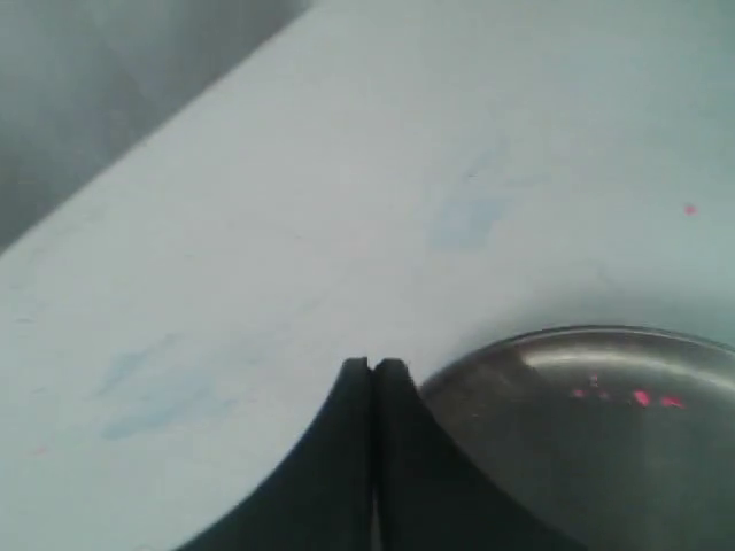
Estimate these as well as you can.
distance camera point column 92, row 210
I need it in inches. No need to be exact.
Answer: 17
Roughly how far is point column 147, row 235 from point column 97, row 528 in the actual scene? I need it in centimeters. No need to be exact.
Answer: 20
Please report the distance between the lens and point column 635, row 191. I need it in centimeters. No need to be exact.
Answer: 36
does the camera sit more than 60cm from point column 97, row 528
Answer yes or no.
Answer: No
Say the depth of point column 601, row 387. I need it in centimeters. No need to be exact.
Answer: 28
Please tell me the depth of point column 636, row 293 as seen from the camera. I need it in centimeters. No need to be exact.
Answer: 31
